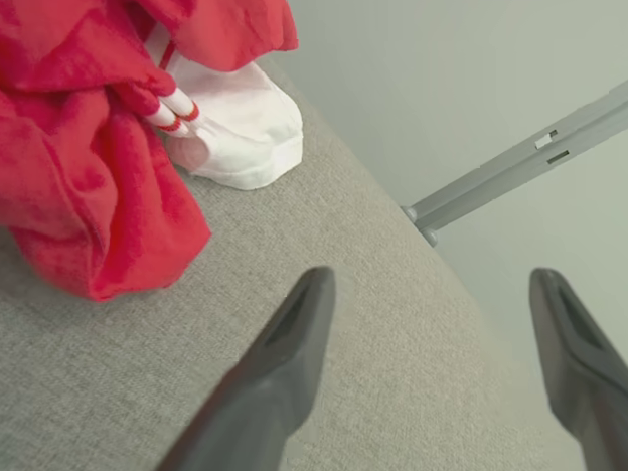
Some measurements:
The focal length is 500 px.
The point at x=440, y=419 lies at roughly 30 cm from the camera.
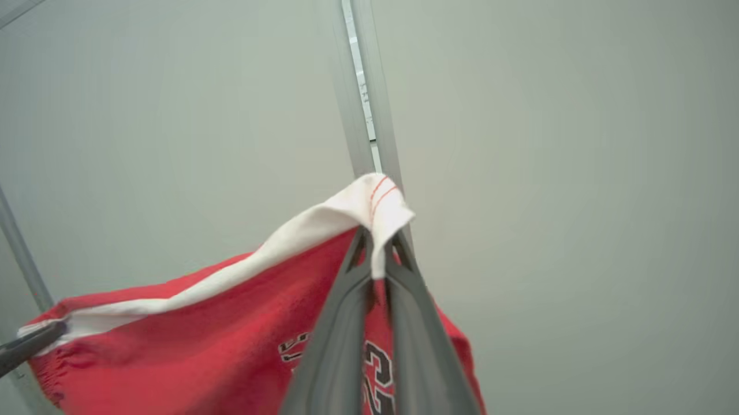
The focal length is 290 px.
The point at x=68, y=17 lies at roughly 43 cm from the camera.
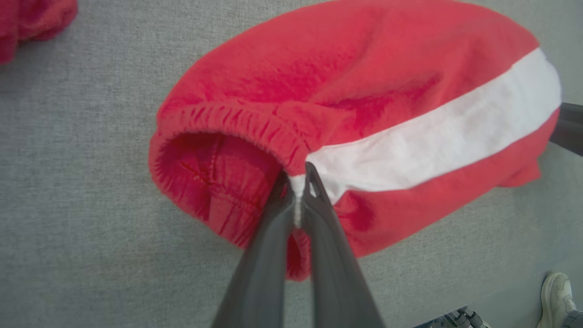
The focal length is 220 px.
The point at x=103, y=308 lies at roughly 10 cm from the camera.
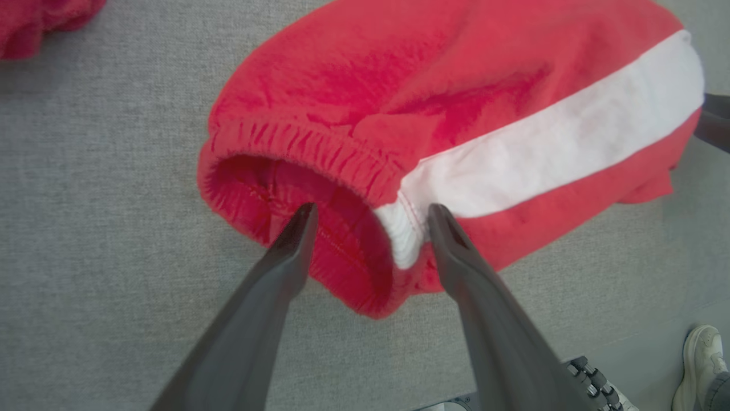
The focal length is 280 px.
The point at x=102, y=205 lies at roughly 11 cm from the camera.
